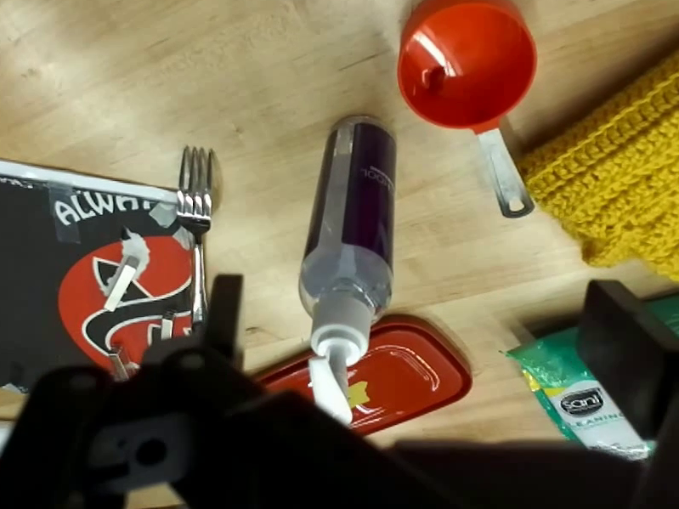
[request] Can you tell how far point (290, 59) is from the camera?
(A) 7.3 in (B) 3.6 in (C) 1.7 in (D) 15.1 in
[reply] (D) 15.1 in
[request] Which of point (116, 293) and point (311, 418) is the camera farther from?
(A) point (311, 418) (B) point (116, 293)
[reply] (B) point (116, 293)
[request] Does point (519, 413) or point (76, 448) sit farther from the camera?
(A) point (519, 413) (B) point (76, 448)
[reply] (A) point (519, 413)
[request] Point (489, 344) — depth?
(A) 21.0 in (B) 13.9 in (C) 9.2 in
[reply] (A) 21.0 in
